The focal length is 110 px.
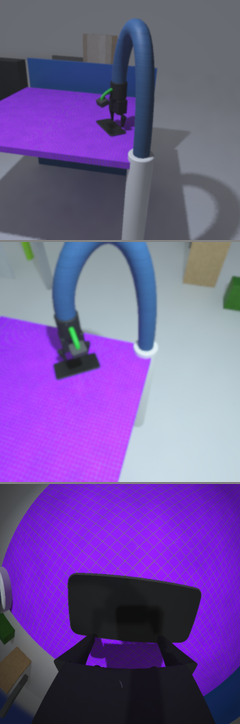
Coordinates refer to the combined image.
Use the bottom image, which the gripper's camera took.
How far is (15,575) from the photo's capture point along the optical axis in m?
0.119

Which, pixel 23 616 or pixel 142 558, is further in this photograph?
pixel 23 616

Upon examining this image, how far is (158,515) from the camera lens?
8.8 centimetres

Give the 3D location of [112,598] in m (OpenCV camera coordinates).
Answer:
(-0.007, -0.005, 0.112)

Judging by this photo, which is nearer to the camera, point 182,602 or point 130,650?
point 182,602

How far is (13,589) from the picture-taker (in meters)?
0.126

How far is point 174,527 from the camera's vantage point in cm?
9.1

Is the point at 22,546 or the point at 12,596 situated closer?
the point at 22,546

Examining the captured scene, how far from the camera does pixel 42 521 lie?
0.094m

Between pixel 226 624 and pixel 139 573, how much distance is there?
18.0cm

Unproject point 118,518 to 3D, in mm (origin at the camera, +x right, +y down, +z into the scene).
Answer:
(-3, -93, 94)

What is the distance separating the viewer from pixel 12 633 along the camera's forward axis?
96.3 centimetres

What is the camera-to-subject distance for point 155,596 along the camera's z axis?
4.29 inches

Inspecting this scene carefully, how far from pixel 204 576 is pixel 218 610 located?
62 mm

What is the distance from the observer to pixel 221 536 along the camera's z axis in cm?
8.3

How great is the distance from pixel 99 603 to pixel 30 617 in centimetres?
13.2

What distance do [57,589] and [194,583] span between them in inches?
6.68
